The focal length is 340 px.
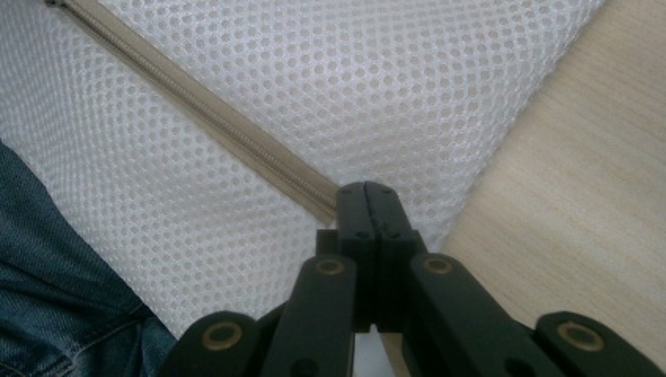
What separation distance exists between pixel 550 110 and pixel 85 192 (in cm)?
17.6

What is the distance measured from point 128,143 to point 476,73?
130 mm

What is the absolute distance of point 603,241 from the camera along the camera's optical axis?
0.10 meters

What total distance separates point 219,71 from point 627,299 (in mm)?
144

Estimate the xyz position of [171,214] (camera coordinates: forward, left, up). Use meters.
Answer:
(0.108, 0.051, -0.008)

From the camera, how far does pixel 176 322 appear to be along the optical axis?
0.10 m

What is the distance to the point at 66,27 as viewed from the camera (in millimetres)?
148

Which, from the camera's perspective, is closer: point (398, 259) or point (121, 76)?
point (398, 259)

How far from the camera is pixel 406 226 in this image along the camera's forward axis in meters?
0.07

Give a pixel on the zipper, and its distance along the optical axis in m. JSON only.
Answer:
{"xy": [195, 101], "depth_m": 0.115}

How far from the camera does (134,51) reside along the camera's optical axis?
0.14 meters

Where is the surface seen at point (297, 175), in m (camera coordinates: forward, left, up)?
(0.101, 0.010, 0.004)

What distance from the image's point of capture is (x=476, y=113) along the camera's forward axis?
0.11 metres

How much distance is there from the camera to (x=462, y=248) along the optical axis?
4.28 inches

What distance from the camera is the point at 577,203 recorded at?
0.338ft

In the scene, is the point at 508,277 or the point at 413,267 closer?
the point at 413,267

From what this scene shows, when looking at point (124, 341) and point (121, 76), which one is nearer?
point (121, 76)

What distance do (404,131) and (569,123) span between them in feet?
0.18
